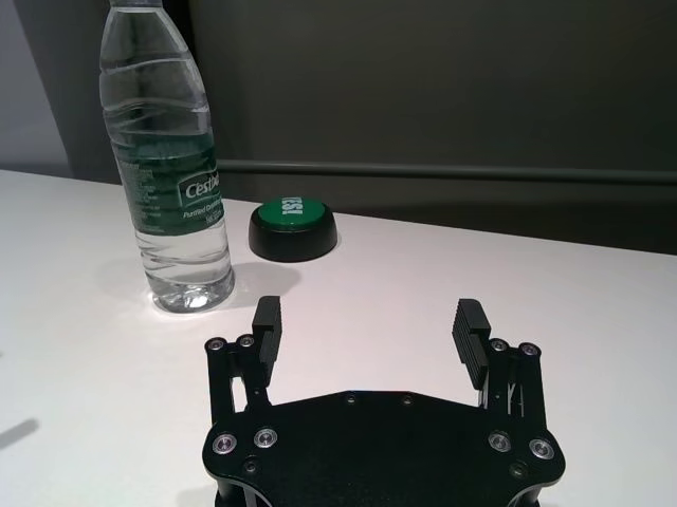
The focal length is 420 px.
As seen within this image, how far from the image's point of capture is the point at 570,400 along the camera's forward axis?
237 millimetres

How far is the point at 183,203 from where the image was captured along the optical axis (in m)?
0.27

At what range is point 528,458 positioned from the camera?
96 mm

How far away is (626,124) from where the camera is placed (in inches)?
29.63

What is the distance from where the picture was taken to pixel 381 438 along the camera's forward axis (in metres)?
0.10

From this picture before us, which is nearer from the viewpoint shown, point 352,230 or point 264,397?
point 264,397

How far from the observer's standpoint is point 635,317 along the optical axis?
303 millimetres

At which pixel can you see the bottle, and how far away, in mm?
(163, 158), 248 mm

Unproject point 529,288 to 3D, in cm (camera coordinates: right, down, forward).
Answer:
(15.1, 2.5, 33.4)

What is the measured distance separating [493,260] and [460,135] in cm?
51.3

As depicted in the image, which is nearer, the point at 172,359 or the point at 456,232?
the point at 172,359

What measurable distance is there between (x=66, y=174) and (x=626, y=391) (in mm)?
678

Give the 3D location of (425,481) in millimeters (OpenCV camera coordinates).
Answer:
(19, 49, 91)

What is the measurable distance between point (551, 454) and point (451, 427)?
24 mm

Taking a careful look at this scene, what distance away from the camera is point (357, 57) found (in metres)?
0.77

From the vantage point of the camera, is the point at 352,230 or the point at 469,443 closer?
the point at 469,443

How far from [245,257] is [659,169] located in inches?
32.21

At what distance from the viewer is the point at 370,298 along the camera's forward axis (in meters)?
0.32
